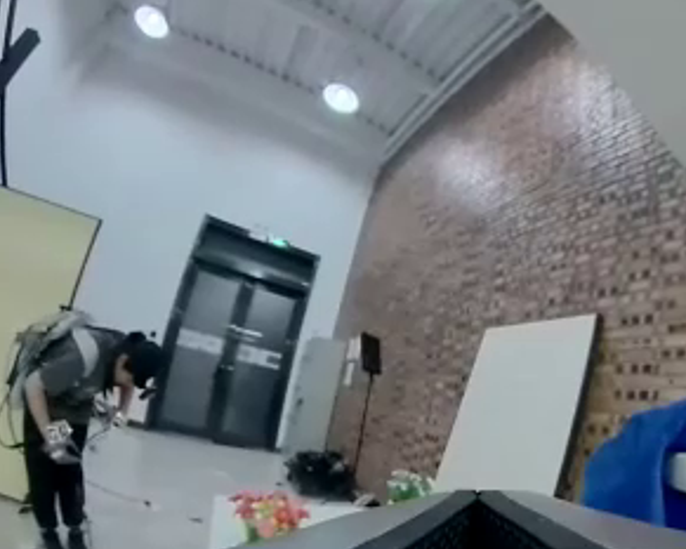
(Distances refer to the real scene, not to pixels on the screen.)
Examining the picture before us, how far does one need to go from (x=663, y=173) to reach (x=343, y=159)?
19.646ft

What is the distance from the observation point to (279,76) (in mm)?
6657

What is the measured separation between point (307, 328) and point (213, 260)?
1.834 m

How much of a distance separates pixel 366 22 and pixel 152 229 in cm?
439.9

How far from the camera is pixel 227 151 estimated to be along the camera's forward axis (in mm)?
6230

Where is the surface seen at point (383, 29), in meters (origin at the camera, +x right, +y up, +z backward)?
(0.377, 3.738, -5.045)

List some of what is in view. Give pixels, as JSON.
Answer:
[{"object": "flower pot", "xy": [267, 517]}]

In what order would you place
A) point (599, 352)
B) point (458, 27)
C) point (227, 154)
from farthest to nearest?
point (227, 154)
point (458, 27)
point (599, 352)

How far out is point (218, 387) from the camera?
5.510m

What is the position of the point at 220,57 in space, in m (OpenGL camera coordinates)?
(-2.424, 3.915, -6.414)

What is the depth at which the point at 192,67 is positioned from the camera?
623.3 cm

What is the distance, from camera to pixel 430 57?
5.197 m

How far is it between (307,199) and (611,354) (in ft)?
18.955

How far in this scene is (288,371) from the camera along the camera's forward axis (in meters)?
5.841

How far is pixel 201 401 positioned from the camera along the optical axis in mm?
5384

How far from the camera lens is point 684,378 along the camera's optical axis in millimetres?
963

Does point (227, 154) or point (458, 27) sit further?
point (227, 154)

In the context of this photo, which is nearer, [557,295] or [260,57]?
[557,295]
